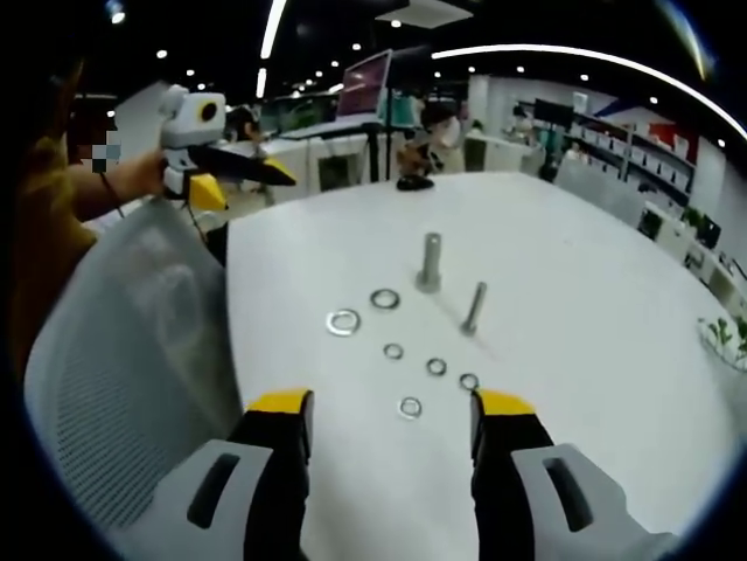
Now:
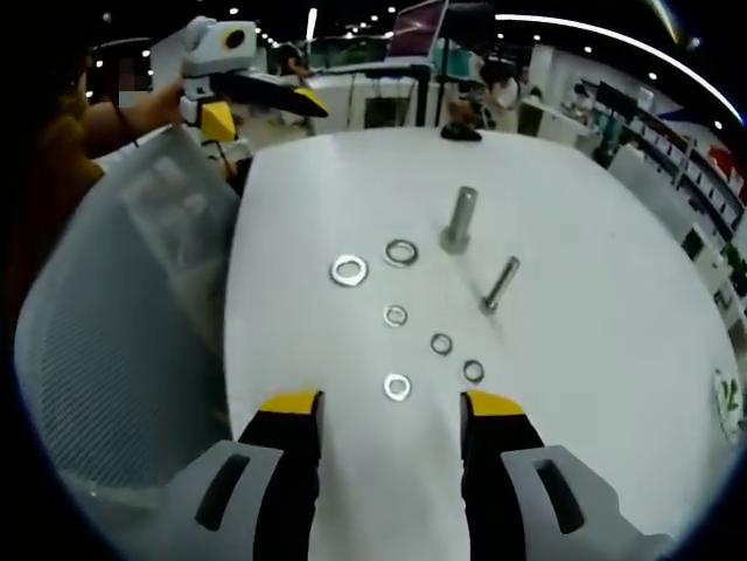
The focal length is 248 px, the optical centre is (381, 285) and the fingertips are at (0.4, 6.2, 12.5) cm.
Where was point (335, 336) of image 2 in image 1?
[344, 377]
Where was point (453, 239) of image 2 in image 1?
[427, 279]
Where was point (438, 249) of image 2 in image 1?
[415, 291]
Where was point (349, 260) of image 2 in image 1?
[340, 313]
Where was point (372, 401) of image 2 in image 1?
[390, 423]
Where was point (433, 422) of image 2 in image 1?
[441, 435]
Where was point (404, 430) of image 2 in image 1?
[419, 444]
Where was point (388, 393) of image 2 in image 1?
[402, 414]
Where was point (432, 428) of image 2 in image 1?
[441, 440]
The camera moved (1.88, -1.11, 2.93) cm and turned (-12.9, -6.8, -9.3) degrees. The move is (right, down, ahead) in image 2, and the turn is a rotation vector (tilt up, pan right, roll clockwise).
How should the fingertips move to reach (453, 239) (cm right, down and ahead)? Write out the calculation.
Same point in image 1: (427, 279)
Lens distortion: too large to triangulate
Depth by eye ~ 23.5 cm
Right of the camera ~ 7.1 cm
Down from the camera ~ -4.6 cm
From the fingertips = (right, down, depth) - fingertips = (7.1, -4.6, 23.5) - (0.4, 6.2, 12.5) = (6.7, -10.8, 11.0) cm
Between the fingers? no
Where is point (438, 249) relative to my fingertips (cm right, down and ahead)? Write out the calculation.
Same point in image 1: (415, 291)
Lens distortion: too large to triangulate
Depth by eye ~ 24.6 cm
Right of the camera ~ 5.8 cm
Down from the camera ~ -3.7 cm
From the fingertips = (right, down, depth) - fingertips = (5.8, -3.7, 24.6) - (0.4, 6.2, 12.5) = (5.4, -9.9, 12.1) cm
Between the fingers? no
